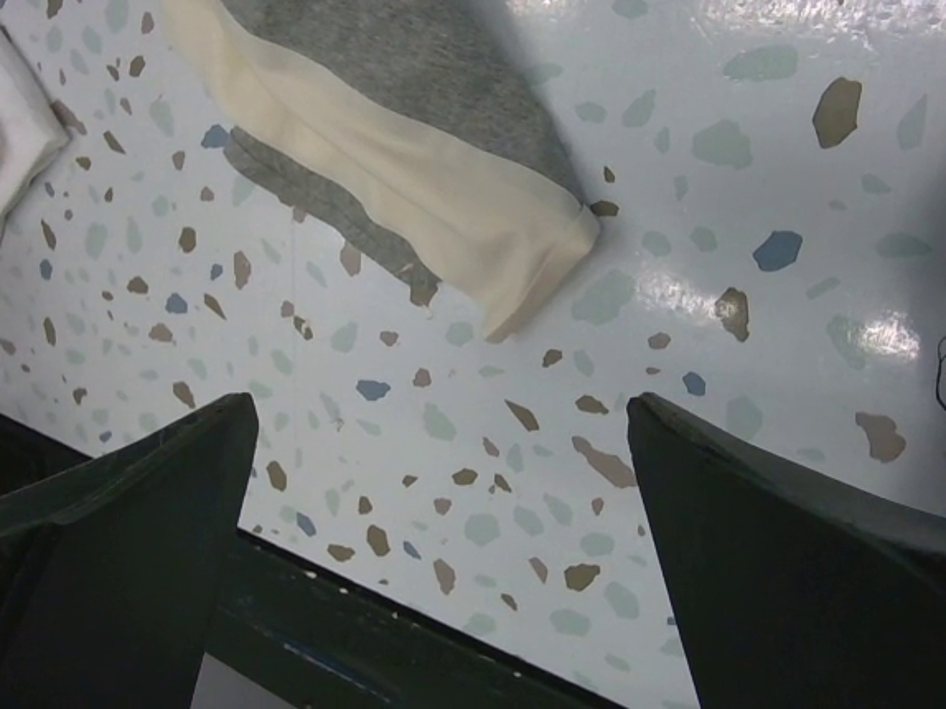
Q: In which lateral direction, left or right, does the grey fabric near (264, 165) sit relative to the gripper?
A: Left, no doubt.
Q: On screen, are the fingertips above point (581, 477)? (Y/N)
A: Y.
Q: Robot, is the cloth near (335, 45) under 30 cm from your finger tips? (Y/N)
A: Y
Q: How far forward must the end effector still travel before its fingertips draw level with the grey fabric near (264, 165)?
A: About 15.7 cm, forward only.
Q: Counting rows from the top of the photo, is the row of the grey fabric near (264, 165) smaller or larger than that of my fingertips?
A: The row number is smaller for the grey fabric near (264, 165).
